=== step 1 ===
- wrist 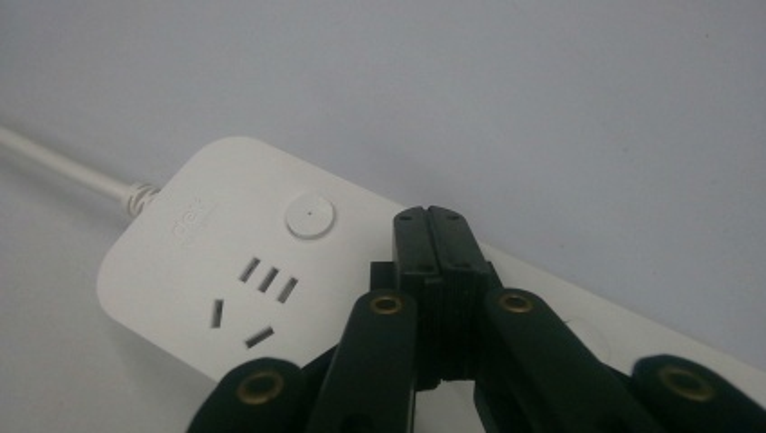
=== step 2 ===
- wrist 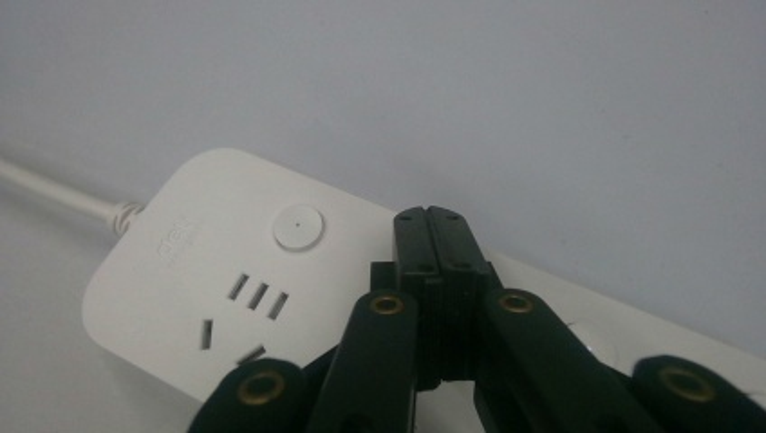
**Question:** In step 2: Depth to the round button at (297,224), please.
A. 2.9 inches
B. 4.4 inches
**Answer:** B

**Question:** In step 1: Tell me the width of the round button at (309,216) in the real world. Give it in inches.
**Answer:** 0.5 inches

